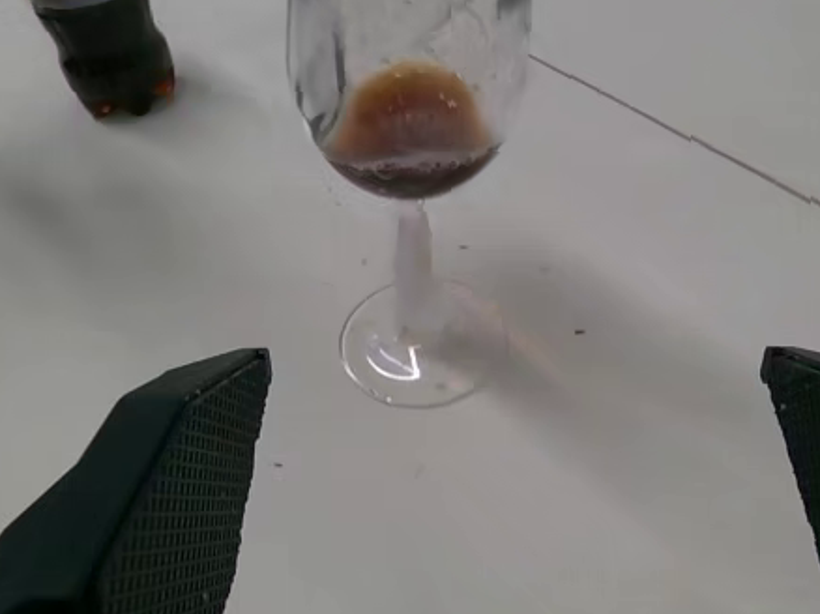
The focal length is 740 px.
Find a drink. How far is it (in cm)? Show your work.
Location: (117, 58)
Endpoints: (61, 64), (152, 23)
Size in pixels = √((152 − 61)² + (64 − 23)²) = 100 px
Physical size ≈ 5.3 cm
Distance from the camera = focal length × physical size ÷ size in pixels = 740 × 5.3 ÷ 100 = 39.2 cm
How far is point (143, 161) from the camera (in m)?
0.40
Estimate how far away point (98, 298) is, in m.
0.33
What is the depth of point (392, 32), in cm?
17.9
